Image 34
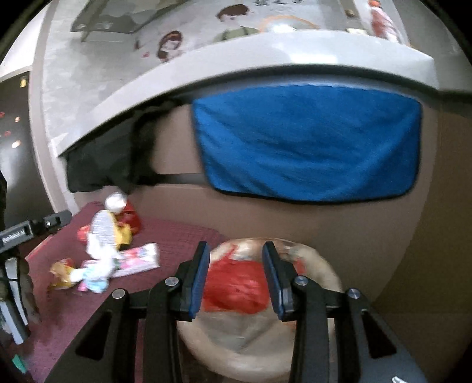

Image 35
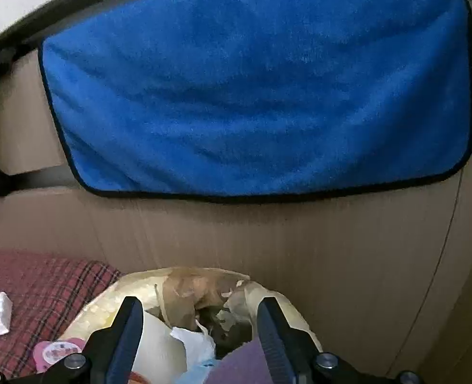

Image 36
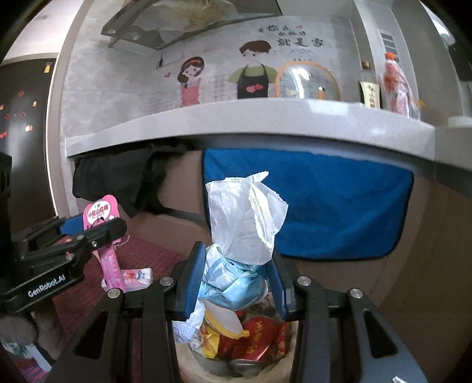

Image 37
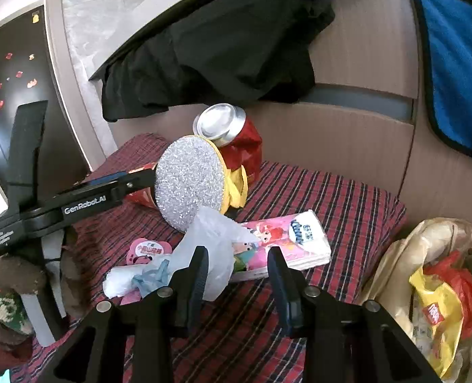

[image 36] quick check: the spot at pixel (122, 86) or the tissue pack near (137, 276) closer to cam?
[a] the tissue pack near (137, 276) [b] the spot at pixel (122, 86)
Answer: [a]
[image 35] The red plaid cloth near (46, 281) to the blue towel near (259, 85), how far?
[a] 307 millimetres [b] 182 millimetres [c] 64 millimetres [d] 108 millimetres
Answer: [a]
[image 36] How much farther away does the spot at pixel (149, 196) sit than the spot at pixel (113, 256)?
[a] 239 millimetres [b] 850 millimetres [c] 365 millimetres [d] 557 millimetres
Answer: [a]
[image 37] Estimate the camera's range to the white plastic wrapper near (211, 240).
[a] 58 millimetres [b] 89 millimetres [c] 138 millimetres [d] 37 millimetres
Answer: [c]
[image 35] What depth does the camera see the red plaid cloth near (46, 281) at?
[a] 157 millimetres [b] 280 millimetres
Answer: [b]
